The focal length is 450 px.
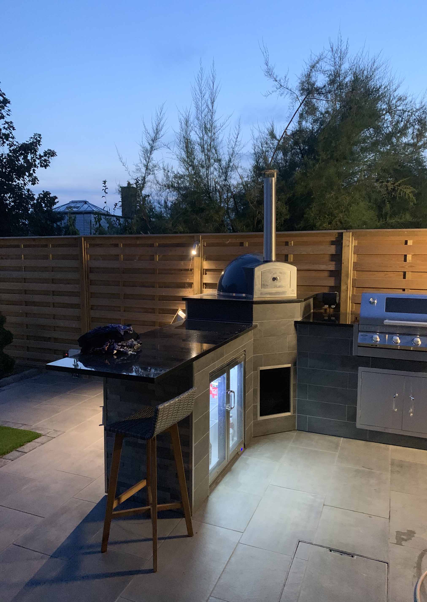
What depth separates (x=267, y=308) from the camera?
4.39 meters

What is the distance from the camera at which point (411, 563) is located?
8.70 ft

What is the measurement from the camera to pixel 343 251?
4.98m

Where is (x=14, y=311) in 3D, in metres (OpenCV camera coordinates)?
(-3.13, 0.16, 7.04)

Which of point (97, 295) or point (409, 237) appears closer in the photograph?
point (409, 237)

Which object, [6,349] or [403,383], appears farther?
[6,349]

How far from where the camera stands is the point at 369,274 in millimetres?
4945

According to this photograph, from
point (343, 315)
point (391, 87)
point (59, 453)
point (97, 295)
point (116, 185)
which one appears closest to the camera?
point (59, 453)

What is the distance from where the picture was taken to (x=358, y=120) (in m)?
8.12

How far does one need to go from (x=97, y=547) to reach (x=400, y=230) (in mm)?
4071

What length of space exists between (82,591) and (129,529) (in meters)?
0.59

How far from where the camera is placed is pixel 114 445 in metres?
2.65

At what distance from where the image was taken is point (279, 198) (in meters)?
8.21

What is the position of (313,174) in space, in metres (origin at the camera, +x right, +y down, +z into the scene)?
(1.79, -2.25, 8.00)

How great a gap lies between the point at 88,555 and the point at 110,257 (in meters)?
4.30

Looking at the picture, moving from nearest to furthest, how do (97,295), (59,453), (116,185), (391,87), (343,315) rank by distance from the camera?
1. (59,453)
2. (343,315)
3. (97,295)
4. (391,87)
5. (116,185)

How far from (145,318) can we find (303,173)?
13.9ft

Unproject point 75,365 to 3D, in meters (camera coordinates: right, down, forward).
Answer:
(-0.82, 0.38, 2.68)

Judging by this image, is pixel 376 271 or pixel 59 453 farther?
pixel 376 271

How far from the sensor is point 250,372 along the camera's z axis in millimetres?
4277

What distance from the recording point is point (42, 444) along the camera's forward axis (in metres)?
4.29

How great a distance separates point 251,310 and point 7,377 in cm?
405

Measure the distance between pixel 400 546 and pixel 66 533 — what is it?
2.13 meters
